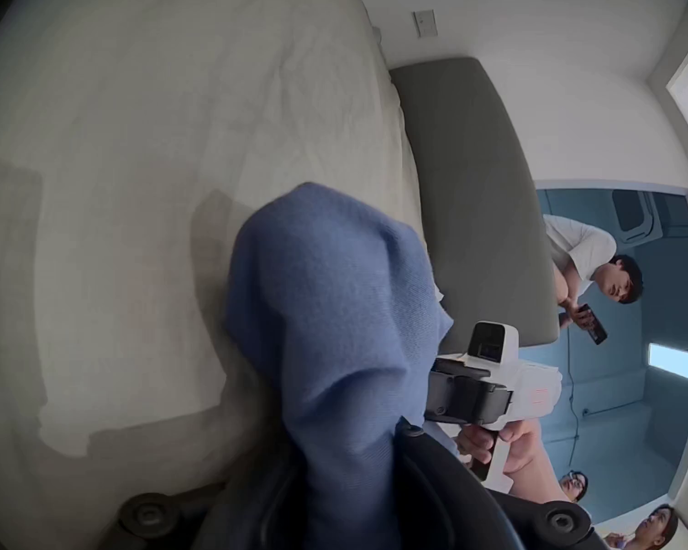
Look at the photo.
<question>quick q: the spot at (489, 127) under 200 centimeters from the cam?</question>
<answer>Yes.</answer>
